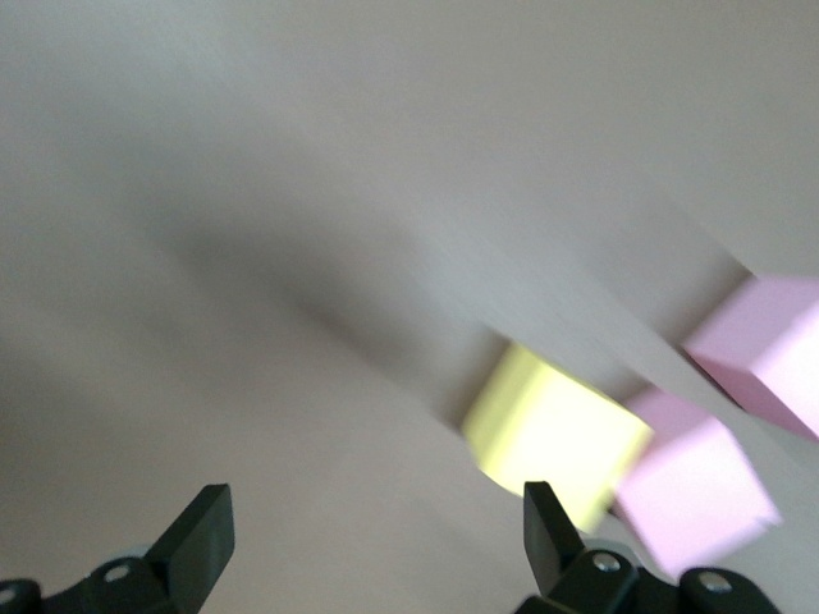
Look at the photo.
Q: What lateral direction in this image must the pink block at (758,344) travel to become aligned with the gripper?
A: left
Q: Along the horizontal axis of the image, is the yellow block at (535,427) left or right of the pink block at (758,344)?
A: left
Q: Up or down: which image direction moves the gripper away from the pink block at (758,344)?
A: down
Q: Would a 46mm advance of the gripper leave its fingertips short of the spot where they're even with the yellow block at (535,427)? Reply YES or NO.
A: YES
